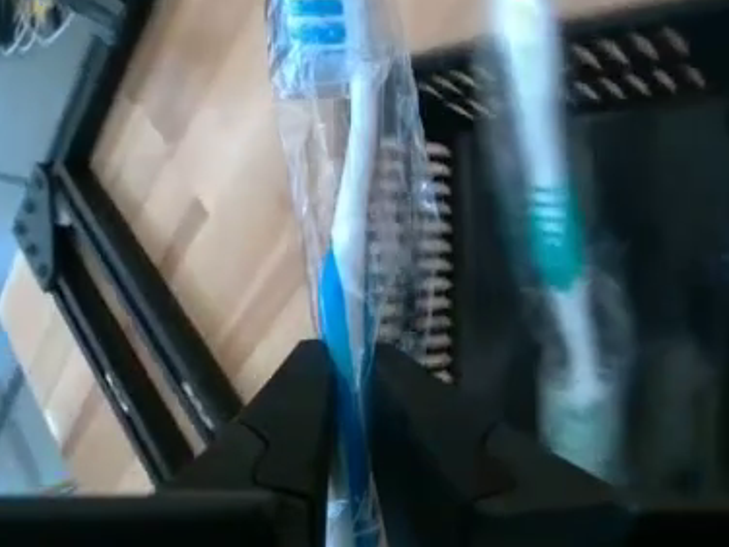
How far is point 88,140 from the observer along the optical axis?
37.1 cm

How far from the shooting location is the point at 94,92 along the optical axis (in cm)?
34.8

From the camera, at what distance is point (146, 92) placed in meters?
0.343

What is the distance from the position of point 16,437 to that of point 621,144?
254.5cm

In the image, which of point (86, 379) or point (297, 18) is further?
point (86, 379)

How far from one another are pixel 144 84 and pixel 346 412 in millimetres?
304

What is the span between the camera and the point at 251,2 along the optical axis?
292 millimetres

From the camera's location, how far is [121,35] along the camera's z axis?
330 mm

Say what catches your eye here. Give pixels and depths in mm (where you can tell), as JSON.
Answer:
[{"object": "plastic toothbrush", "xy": [342, 222], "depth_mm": 111}, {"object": "green band", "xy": [549, 222]}]

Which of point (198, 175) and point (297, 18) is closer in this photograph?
point (297, 18)

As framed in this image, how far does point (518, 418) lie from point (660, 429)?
0.042m

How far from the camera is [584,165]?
0.206 metres

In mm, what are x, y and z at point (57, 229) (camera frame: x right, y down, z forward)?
(-195, -28, 378)

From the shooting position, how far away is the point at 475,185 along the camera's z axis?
0.741 feet

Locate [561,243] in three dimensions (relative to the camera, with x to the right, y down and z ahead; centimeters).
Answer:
(5.2, -0.8, 17.4)

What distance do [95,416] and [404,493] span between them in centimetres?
35.2

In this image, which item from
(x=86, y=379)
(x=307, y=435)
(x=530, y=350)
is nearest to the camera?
(x=307, y=435)

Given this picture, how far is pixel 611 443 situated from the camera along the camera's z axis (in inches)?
7.73
